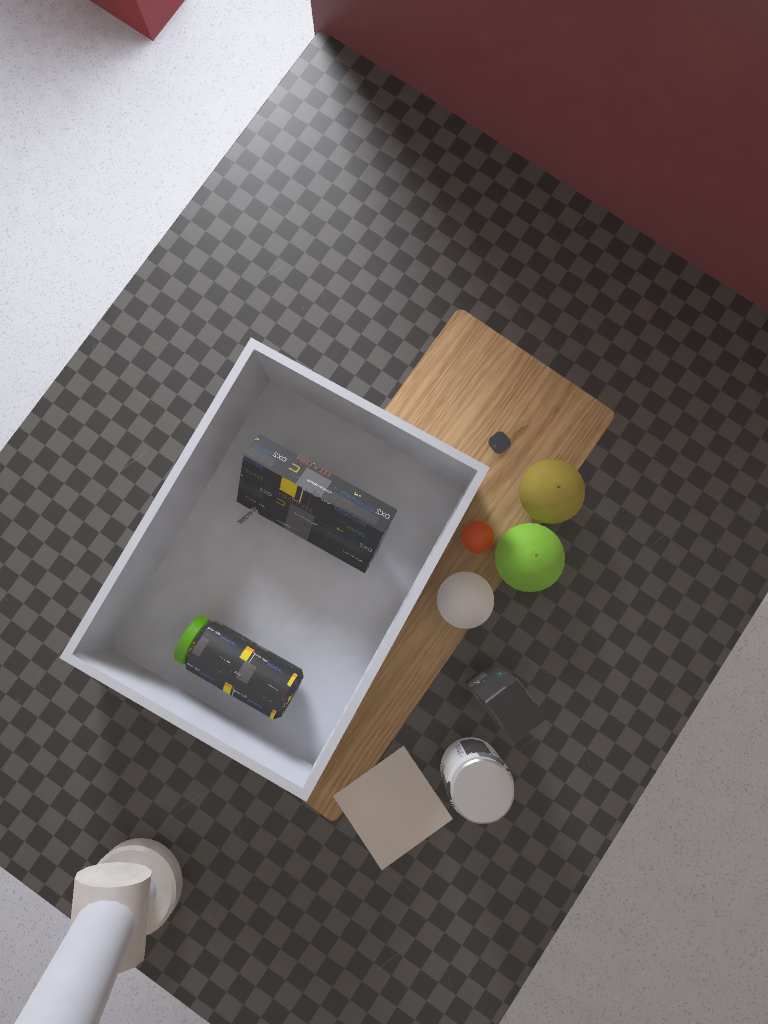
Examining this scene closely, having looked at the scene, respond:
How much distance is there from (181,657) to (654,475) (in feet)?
1.997

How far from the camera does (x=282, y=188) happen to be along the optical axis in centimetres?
100.7

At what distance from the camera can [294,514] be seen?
0.899m

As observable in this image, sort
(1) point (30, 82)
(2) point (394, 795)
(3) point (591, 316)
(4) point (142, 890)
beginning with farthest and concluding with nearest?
1. (1) point (30, 82)
2. (3) point (591, 316)
3. (2) point (394, 795)
4. (4) point (142, 890)

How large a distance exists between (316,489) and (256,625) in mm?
197

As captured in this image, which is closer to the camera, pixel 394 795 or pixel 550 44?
pixel 550 44

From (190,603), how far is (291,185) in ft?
1.811

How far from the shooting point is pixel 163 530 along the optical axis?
888mm

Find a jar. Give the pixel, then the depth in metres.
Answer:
(477, 780), 0.799 metres

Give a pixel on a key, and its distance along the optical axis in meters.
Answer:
(504,438), 0.962 meters

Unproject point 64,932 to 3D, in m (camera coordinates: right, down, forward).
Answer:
(-0.688, 0.905, 1.666)

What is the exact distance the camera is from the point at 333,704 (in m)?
0.924

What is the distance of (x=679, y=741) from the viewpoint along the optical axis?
171.2 cm

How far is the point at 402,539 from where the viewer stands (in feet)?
3.108

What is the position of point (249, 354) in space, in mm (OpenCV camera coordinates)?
(-148, -174, 855)

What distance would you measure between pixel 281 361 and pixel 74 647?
37.7 cm

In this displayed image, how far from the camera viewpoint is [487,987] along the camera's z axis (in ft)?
2.919

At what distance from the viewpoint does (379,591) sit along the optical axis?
0.940 m

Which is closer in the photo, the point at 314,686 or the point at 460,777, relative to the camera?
the point at 460,777
